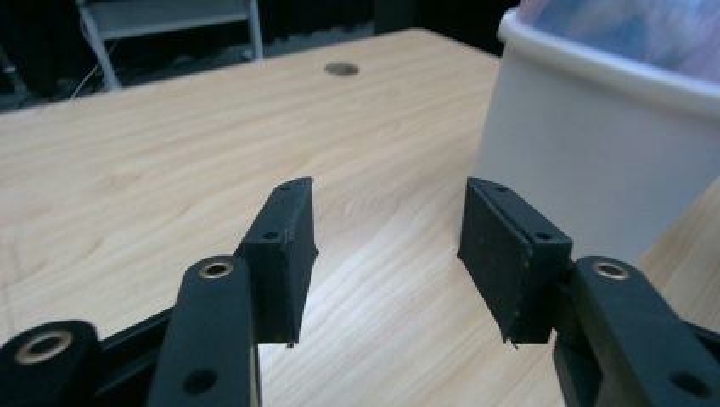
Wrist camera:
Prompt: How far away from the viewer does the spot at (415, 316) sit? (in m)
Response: 0.232 m.

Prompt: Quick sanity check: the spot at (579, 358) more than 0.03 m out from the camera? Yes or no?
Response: Yes.

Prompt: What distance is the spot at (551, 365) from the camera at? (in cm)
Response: 21.4 cm.

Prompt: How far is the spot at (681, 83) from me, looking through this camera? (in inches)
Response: 5.9 in.

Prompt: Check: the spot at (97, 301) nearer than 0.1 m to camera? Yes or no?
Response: No.

